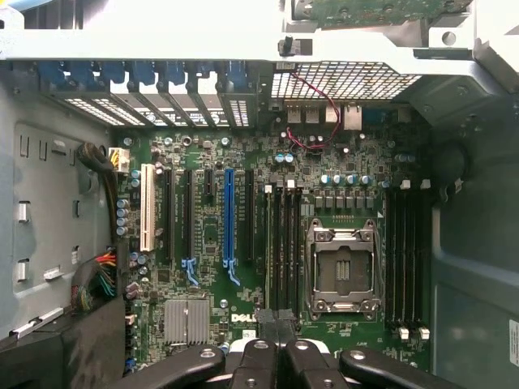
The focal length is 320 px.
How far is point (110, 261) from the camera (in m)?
0.297
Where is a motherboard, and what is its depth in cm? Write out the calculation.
Pixel: (240, 223)
Edge pixels: (127, 241), (427, 239)
Apparent size = sqrt((427 - 127)^2 + (241 - 239)^2) = 300 px
Physical size ≈ 30.6 cm
Depth = focal length * physical size / apparent size = 320 * 30.6 / 300 = 32.6 cm
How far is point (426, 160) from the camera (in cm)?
32.8
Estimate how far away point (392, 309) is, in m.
0.324
